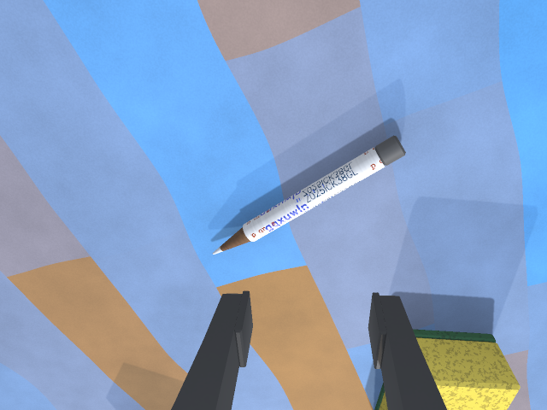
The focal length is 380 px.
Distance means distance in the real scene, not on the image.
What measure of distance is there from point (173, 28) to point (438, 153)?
0.132 metres

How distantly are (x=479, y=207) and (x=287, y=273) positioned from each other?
4.43 inches

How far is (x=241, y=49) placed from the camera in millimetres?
165

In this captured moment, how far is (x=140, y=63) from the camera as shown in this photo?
17.1 cm

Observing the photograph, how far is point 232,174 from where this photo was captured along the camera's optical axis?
0.195 m

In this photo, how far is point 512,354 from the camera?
25.1 centimetres

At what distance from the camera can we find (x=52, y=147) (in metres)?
0.195

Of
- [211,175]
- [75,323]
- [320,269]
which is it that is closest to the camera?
[211,175]

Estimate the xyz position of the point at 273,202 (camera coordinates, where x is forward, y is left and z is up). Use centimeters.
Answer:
(20.2, 0.0, 0.2)

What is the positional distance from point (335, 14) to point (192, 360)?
0.232m

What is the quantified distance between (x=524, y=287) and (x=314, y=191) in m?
0.148

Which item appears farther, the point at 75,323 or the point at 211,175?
the point at 75,323

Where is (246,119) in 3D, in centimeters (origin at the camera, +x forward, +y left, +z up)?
(18.0, 1.2, 4.0)

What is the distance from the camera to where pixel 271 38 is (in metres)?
0.162

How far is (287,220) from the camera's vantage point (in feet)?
0.641

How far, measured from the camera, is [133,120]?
185 mm

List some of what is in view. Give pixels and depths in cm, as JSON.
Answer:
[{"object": "sponge", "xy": [466, 371], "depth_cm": 21.6}, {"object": "pen", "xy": [317, 192], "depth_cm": 18.6}]
